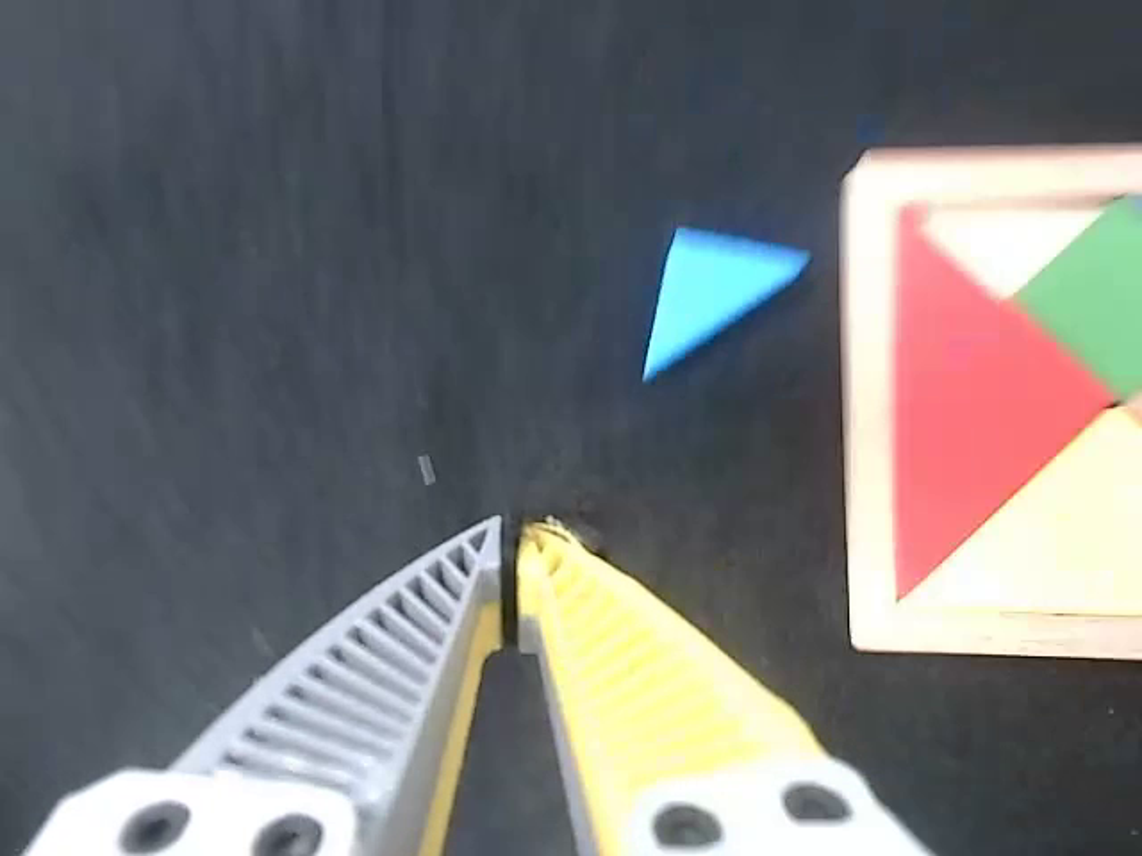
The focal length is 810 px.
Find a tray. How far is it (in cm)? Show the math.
Pixel: (866, 411)
Edges: (991, 148), (991, 655)
Span in the image = 655 - 148 = 507 px
True span: about 12.4 cm
Distance from the camera = focal length * true span / span in the image = 810 * 12.4 / 507 = 19.8 cm
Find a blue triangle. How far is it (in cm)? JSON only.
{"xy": [714, 296], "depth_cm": 20.6}
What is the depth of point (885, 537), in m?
0.195
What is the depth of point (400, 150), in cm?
23.5
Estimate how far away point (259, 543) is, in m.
0.233
